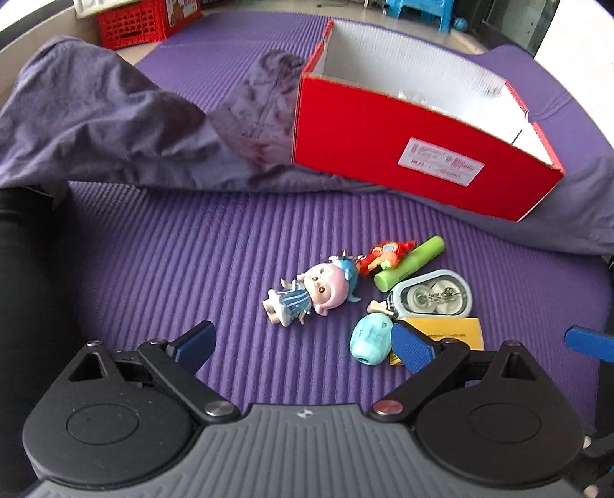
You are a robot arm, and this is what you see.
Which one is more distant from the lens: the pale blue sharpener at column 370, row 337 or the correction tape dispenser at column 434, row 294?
the correction tape dispenser
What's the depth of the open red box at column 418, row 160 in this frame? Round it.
24 cm
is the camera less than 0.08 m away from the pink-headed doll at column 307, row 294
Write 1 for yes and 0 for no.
0
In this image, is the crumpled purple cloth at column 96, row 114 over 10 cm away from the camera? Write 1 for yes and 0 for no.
1
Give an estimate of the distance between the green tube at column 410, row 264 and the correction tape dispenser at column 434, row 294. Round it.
3 cm
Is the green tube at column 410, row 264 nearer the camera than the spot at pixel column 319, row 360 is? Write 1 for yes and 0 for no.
0
